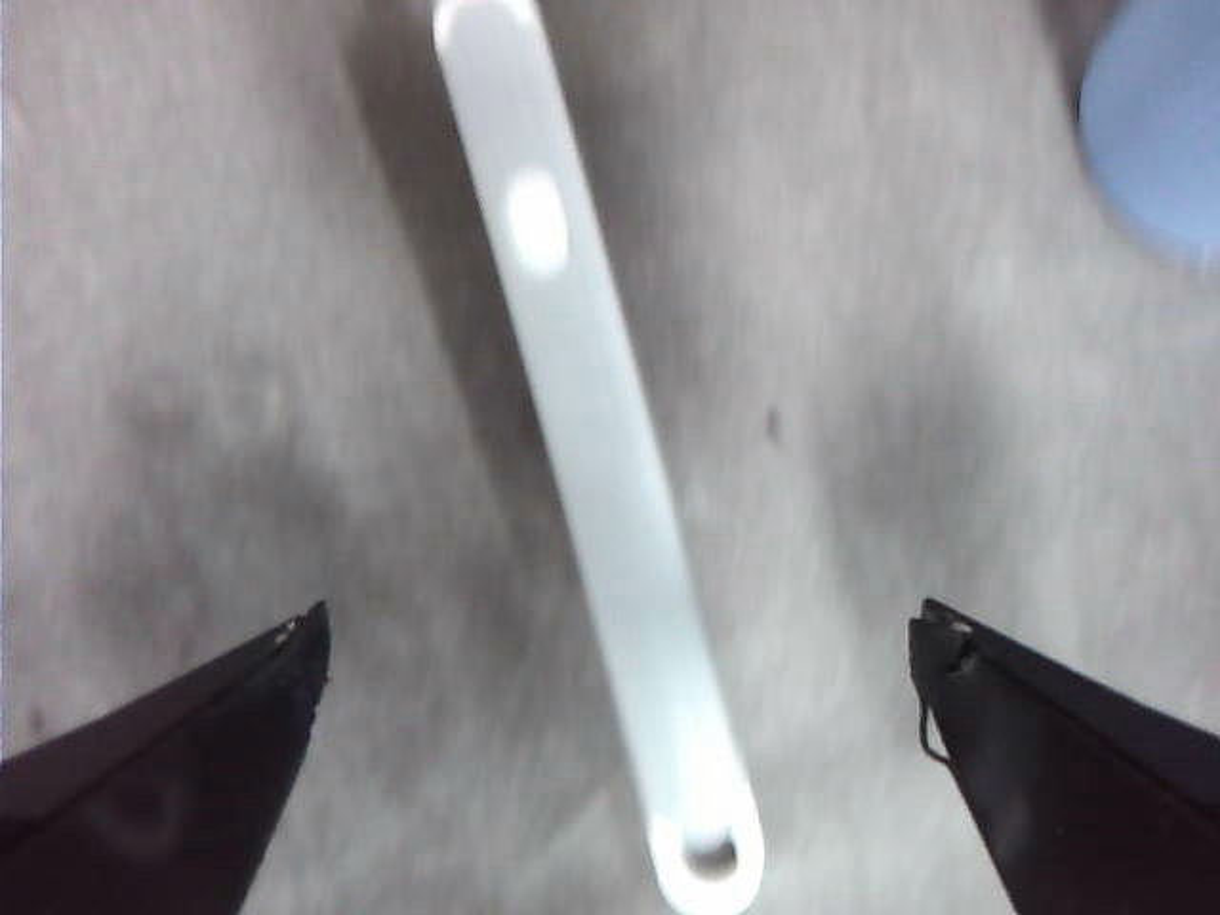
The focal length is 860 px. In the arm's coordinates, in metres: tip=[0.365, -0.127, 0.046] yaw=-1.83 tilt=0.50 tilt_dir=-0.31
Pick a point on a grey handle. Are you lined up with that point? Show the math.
Grey handle: at (601, 496)
Going straight down, the gripper lands at: (622, 628)
Gap right in the picture ≈ -0.004 m
Gap up in the picture ≈ 0.023 m
Picture right, in the arm's axes = (cos(yaw), sin(yaw)) = (cos(-1.83), sin(-1.83)) = (-0.256, -0.967)
Picture up, in the arm's axes = (-sin(yaw), cos(yaw)) = (0.967, -0.256)
Move = gap right · picture right + gap up · picture up = -0.004 · (-0.256, -0.967) + 0.023 · (0.967, -0.256) = (0.023, -0.002) m
Target = tip + move = (0.365, -0.127) + (0.023, -0.002) = (0.388, -0.129) m
Length of the move = √(0.023² + (-0.002)²) = 0.023 m
Lined up (within 0.02 m)? 0.023 ≥ 0.02, so no
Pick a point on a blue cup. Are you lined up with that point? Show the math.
Blue cup: at (1163, 115)
Going straight down, the gripper lands at: (622, 628)
Gap right in the picture ≈ 0.091 m
Gap up in the picture ≈ 0.085 m
Picture right, in the arm's axes = (cos(yaw), sin(yaw)) = (cos(-1.83), sin(-1.83)) = (-0.256, -0.967)
Picture up, in the arm's axes = (-sin(yaw), cos(yaw)) = (0.967, -0.256)
Move = gap right · picture right + gap up · picture up = 0.091 · (-0.256, -0.967) + 0.085 · (0.967, -0.256) = (0.059, -0.110) m
Target = tip + move = (0.365, -0.127) + (0.059, -0.110) = (0.424, -0.237) m
Length of the move = √(0.059² + (-0.110)²) = 0.125 m
Lined up (within 0.02 m)? 0.125 ≥ 0.02, so no
